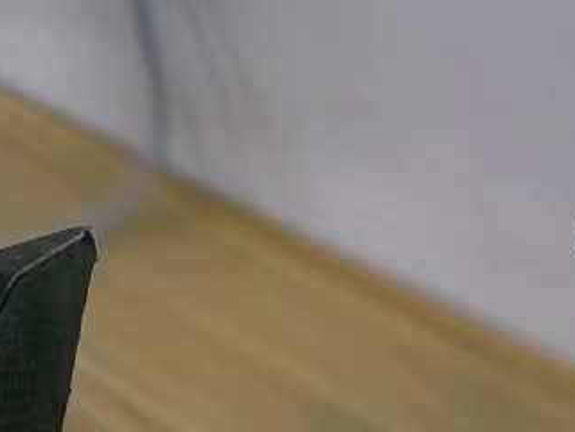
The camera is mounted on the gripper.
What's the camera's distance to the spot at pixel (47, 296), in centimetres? 8.4 centimetres
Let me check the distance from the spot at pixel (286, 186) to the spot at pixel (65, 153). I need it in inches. 4.4 inches
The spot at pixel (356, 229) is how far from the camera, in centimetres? 32.4 centimetres
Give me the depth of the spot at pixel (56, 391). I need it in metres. 0.087 metres
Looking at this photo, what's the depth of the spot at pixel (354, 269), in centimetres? 31.8 centimetres
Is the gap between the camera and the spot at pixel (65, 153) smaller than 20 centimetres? No
